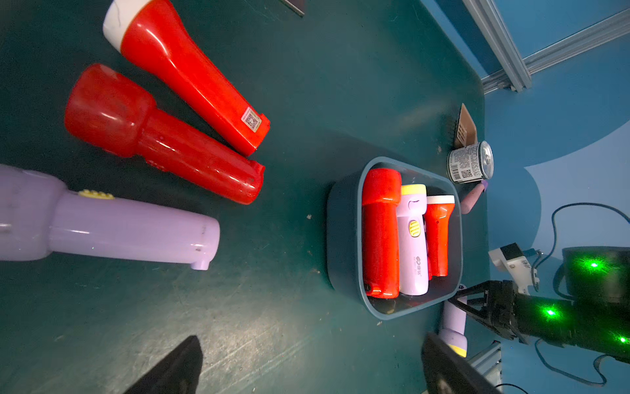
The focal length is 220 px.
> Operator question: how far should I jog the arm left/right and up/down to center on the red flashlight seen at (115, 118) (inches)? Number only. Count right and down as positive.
[-4.5, -2.9]
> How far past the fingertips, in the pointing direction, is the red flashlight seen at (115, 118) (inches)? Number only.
2.9
